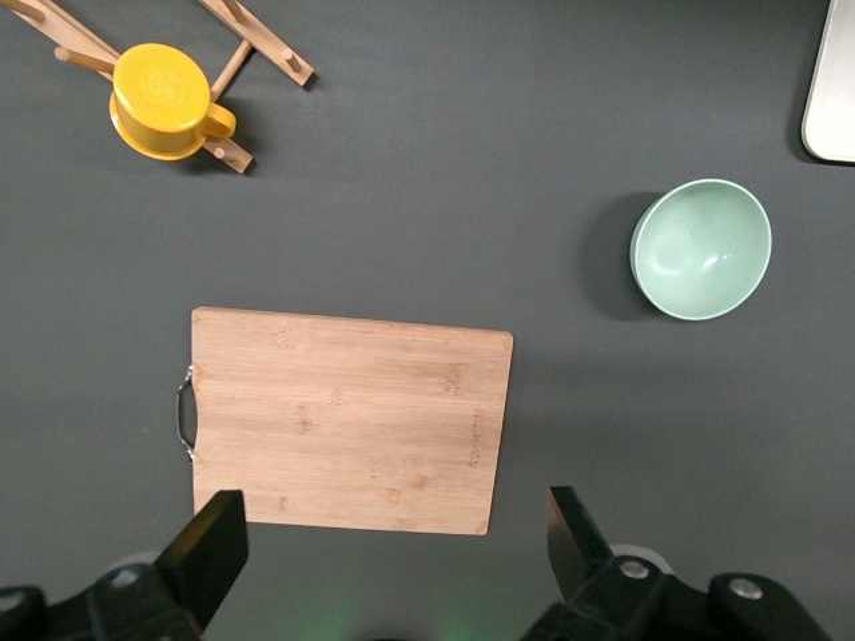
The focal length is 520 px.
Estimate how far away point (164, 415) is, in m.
0.557
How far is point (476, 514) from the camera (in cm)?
59.1
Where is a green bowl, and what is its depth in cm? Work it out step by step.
Position in the image: (702, 241)
Endpoints: (656, 202), (749, 295)
Size in pixels = √((749 - 656)² + (295 - 202)²) = 132 px
Real size ≈ 13.1 cm
Depth = focal length · real size / size in pixels = 520 · 13.1 / 132 = 51.6 cm
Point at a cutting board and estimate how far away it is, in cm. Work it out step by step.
Position in the image: (342, 421)
Endpoints: (196, 412), (500, 434)
Size in pixels = √((500 - 196)² + (434 - 412)²) = 305 px
Real size ≈ 32.8 cm
Depth = focal length · real size / size in pixels = 520 · 32.8 / 305 = 55.9 cm
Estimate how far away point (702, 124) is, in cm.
52.0
